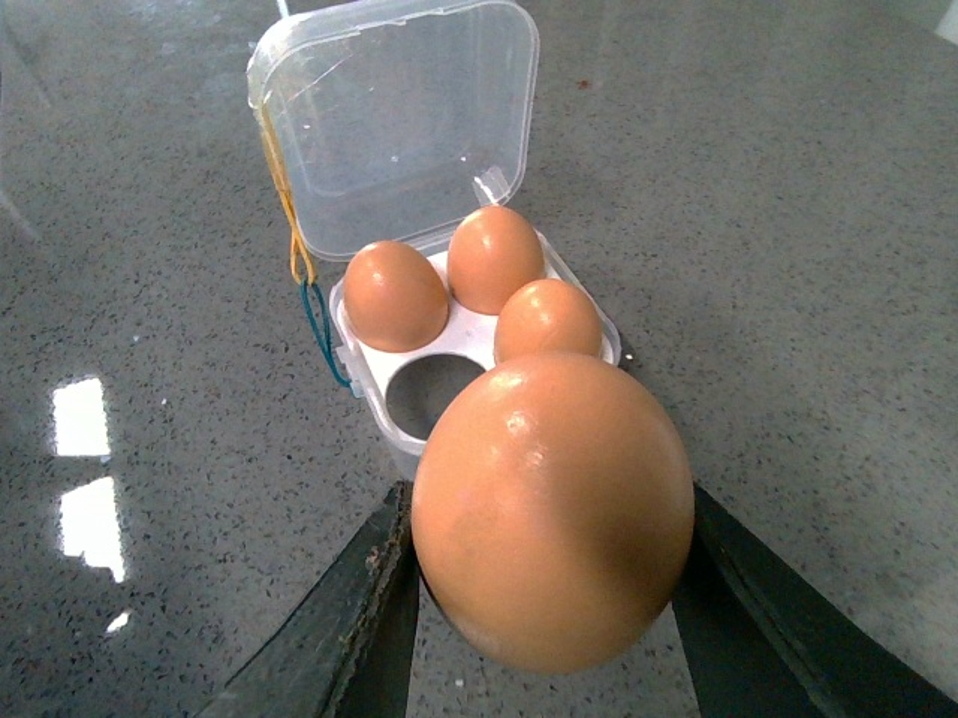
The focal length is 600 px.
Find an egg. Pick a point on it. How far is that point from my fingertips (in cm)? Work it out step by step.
Where the fingertips would meet: pixel (526, 500), depth ≈ 10.0 cm
Egg: pixel (554, 504), depth ≈ 7.4 cm
Ahead = object depth - fingertip depth = 7.4 - 10.0 = -2.6 cm
Right of the fingertips ≈ 0.1 cm
Down from the fingertips ≈ -0.5 cm
Total distance = sqrt(ahead^2 + right^2 + down^2) = sqrt((-2.6)^2 + 0.1^2 + (-0.5)^2) = 2.6 cm
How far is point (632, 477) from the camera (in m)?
0.077
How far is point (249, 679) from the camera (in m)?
0.060
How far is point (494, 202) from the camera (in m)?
0.273
